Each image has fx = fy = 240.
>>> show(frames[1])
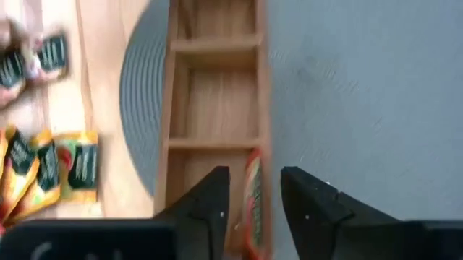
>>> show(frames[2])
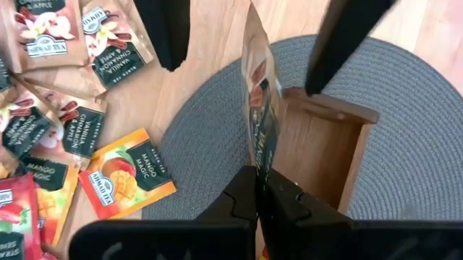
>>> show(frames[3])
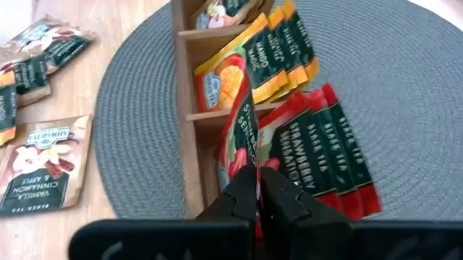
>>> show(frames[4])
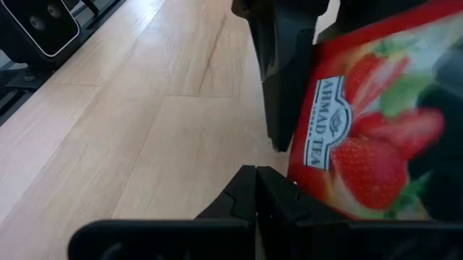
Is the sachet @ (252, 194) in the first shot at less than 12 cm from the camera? no
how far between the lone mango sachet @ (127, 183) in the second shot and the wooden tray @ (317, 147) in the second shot The distance is about 17.9 cm.
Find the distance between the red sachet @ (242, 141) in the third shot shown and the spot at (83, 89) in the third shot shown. The distance is about 18.1 cm.
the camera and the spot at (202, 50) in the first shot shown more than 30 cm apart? no
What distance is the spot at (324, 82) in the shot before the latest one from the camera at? 21.7 cm or so.
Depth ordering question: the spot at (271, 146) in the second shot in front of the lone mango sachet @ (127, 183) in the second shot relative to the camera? yes
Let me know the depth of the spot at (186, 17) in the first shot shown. The depth is 21.1 cm.
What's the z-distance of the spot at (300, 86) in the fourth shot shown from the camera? It's roughly 10.7 cm from the lens.
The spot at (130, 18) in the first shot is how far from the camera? I'd estimate 25.7 cm.
